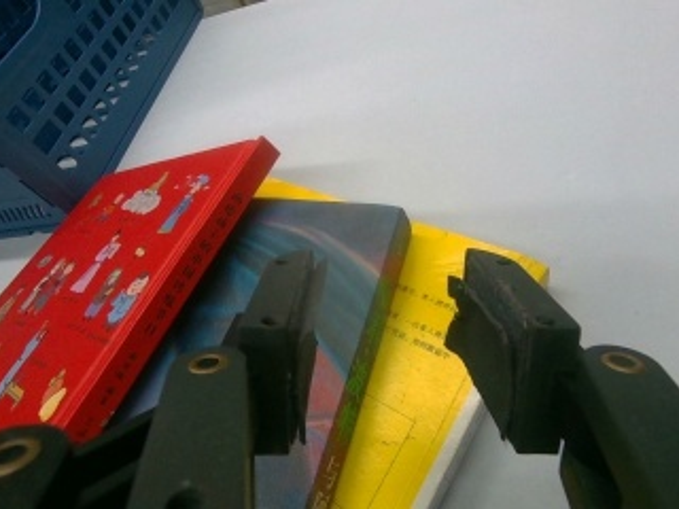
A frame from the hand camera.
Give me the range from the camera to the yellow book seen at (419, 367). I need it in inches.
~6.1 in.
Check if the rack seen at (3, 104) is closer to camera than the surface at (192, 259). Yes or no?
No.
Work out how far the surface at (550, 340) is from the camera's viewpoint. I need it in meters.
~0.069 m.
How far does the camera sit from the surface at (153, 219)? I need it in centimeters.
~20.3 cm.
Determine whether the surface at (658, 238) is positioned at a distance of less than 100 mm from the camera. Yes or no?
No.
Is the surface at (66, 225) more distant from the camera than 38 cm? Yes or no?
No.
